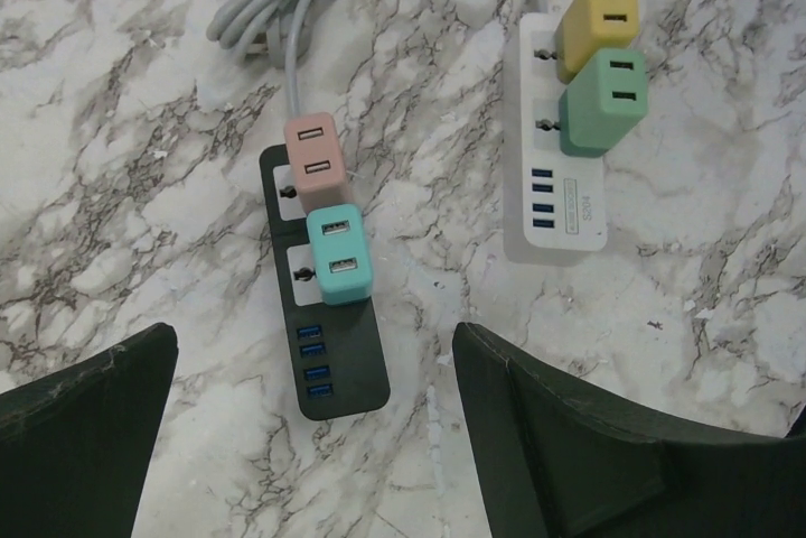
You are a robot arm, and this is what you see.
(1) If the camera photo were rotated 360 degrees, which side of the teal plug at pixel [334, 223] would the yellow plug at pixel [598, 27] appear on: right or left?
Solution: Right
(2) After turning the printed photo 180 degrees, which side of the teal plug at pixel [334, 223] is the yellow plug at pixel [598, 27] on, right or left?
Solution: Left
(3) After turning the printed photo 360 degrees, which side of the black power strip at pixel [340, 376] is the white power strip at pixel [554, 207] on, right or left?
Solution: Right
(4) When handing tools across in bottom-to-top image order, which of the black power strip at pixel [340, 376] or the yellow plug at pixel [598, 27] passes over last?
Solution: The yellow plug
